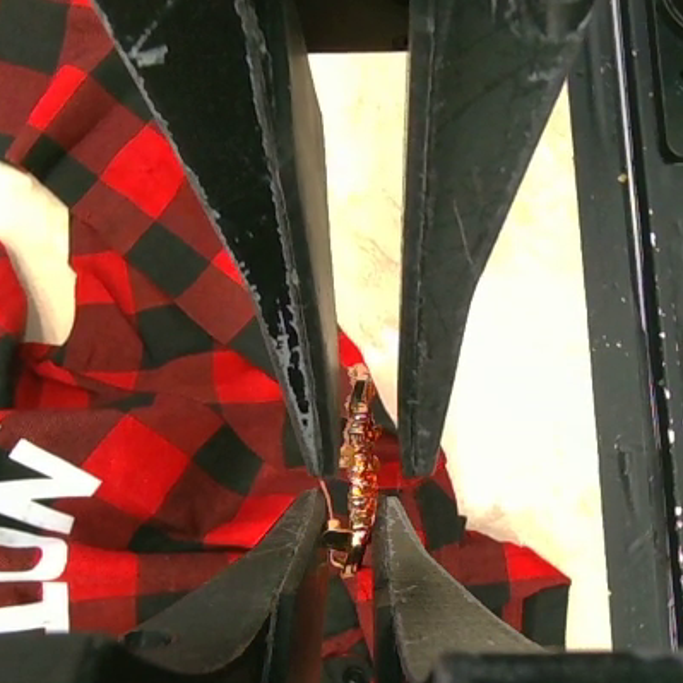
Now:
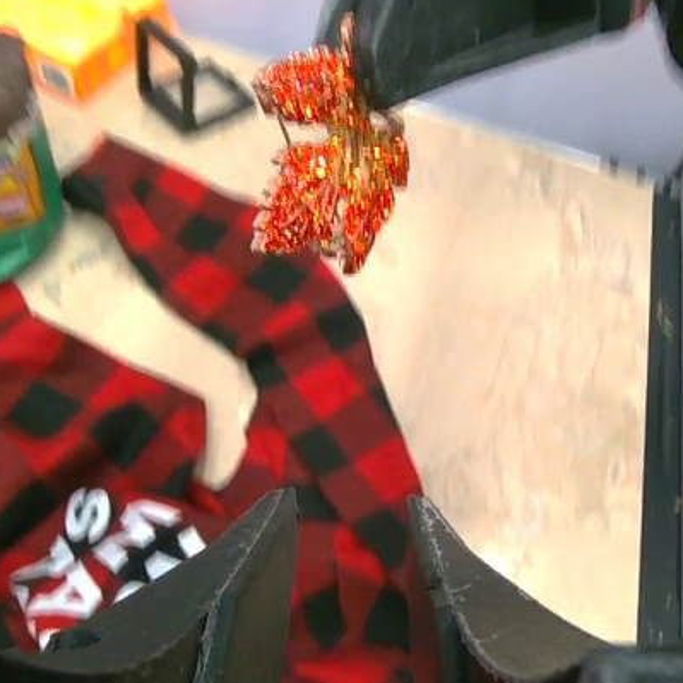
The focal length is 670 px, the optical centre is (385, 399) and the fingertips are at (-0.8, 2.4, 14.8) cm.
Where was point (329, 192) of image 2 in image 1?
out of view
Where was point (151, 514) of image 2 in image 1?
out of view
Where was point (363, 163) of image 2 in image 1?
out of view
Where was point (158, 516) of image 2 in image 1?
out of view
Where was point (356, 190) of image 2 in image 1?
out of view
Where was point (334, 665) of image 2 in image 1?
[248, 518]
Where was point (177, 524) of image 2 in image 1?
[3, 443]
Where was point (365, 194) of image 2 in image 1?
out of view
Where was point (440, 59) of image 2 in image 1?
out of view
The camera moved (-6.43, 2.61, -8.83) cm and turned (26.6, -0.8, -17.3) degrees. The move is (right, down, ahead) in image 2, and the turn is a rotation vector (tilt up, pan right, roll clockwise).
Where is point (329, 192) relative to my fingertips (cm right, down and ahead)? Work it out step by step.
In image 1: out of view, so can't triangulate
Depth ≈ 12.5 cm
Right of the camera = (x - centre x) × depth / focal length = (329 - 385) × 12.5 / 670 = -1.0 cm
Down from the camera = (y - centre y) × depth / focal length = (192 - 399) × 12.5 / 670 = -3.9 cm
Offset = (right, down, depth) - fingertips = (-1.0, -3.9, 12.5) - (-0.8, 2.4, 14.8) = (-0.2, -6.3, -2.3) cm
Is that point where the fingertips would close? no
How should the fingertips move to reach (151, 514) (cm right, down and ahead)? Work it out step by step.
In image 1: out of view, so can't triangulate
Depth ≈ 33.5 cm
Right of the camera = (x - centre x) × depth / focal length = (151 - 385) × 33.5 / 670 = -11.7 cm
Down from the camera = (y - centre y) × depth / focal length = (514 - 399) × 33.5 / 670 = 5.8 cm
Offset = (right, down, depth) - fingertips = (-11.7, 5.8, 33.5) - (-0.8, 2.4, 14.8) = (-10.9, 3.4, 18.7) cm
Is that point where the fingertips would close? no
